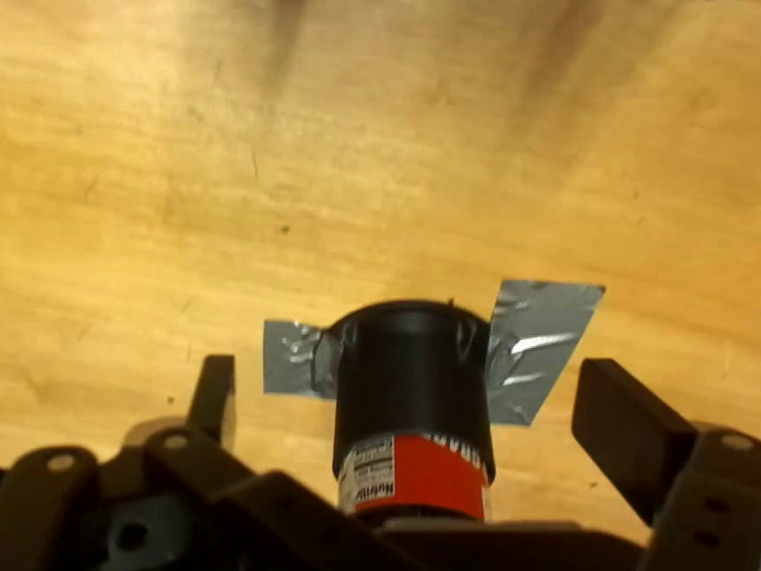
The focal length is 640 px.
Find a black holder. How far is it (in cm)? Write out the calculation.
Position in the image: (411, 383)
Edge pixels: (337, 395), (484, 388)
Size in the image = sqrt((484 - 337)**2 + (395 - 388)**2) = 147 px
Physical size ~ 7.4 cm
Depth = focal length * physical size / size in the image = 640 * 7.4 / 147 = 32.2 cm
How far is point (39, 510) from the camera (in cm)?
9.6
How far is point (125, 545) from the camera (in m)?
0.113
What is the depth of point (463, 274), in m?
0.311
